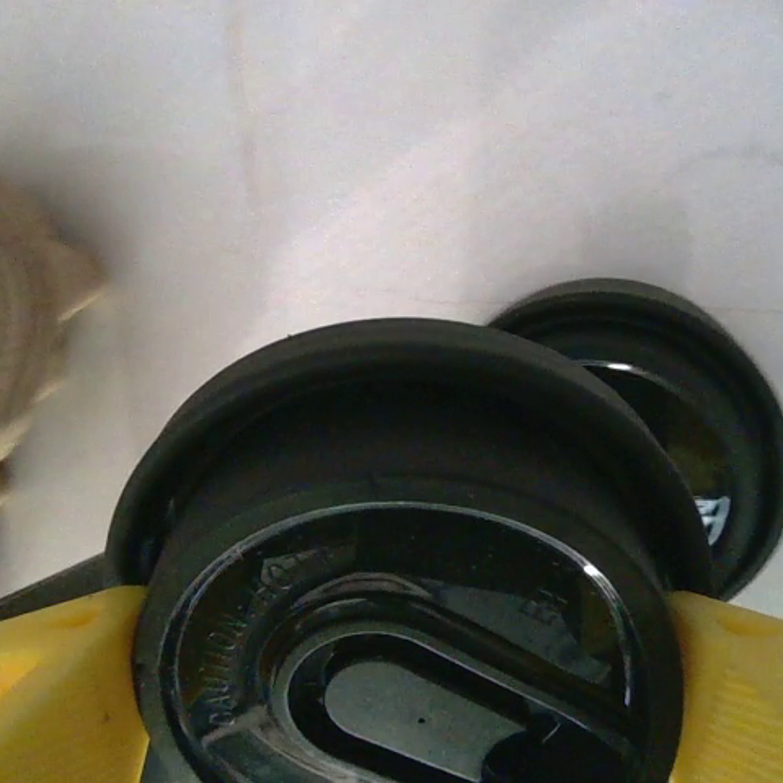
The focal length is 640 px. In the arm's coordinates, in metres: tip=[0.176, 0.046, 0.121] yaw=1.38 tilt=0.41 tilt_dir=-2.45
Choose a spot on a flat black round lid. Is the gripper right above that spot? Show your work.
Flat black round lid: at (402, 602)
Spot straight below the gripper: (407, 620)
Offset right in the image ≈ 0.003 m
Offset up in the image ≈ 0.011 m
Image right, in the arm's axes = (cos(yaw), sin(yaw)) = (cos(1.38), sin(1.38)) = (0.190, 0.982)
Image up, in the arm's axes = (-sin(yaw), cos(yaw)) = (-0.982, 0.190)
Move = offset right × image right + offset up × image up = 0.003 × (0.190, 0.982) + 0.011 × (-0.982, 0.190) = (-0.010, 0.005) m
Goal = tip + move = (0.176, 0.046) + (-0.010, 0.005) = (0.166, 0.051) m
Distance to move = √((-0.010)² + 0.005²) = 0.011 m
Lined up (within 0.02 m)? 0.011 < 0.02, so yes
